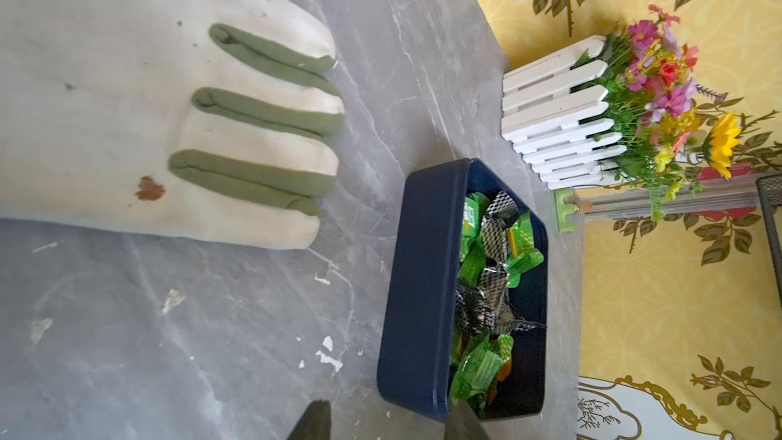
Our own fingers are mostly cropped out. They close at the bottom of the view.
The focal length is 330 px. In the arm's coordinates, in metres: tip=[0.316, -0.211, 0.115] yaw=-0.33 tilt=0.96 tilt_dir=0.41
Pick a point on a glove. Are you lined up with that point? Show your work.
Glove: at (67, 79)
Where the gripper would land if it went straight down: (230, 356)
Gap right in the image ~ -0.072 m
Gap up in the image ~ 0.112 m
Image right, in the arm's axes = (cos(yaw), sin(yaw)) = (cos(-0.33), sin(-0.33)) = (0.946, -0.324)
Image up, in the arm's axes = (-sin(yaw), cos(yaw)) = (0.324, 0.946)
Move = gap right * image right + gap up * image up = -0.072 * (0.946, -0.324) + 0.112 * (0.324, 0.946) = (-0.032, 0.129) m
New position = tip + move = (0.316, -0.211) + (-0.032, 0.129) = (0.284, -0.082) m
Length of the move = sqrt((-0.032)**2 + 0.129**2) = 0.133 m
Lined up (within 0.02 m)? 0.133 >= 0.02, so no
